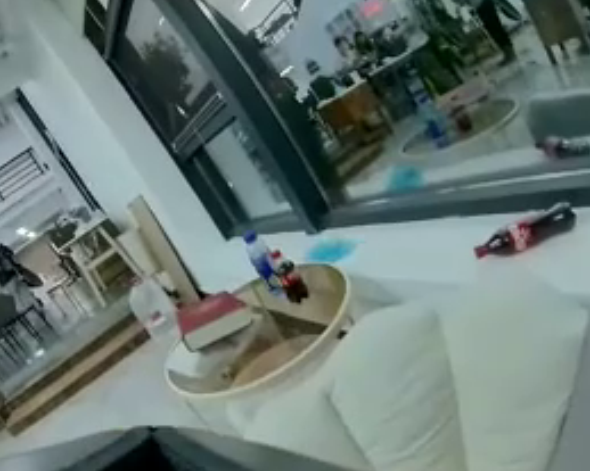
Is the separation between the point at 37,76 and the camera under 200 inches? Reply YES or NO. YES
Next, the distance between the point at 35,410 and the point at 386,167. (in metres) Around 2.493 metres.
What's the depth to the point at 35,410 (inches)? Estimated at 67.4 inches.
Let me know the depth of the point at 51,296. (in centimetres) Estimated at 304.6 centimetres.
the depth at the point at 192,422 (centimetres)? The depth is 126.0 centimetres.
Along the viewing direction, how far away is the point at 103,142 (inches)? Looks like 76.8 inches.
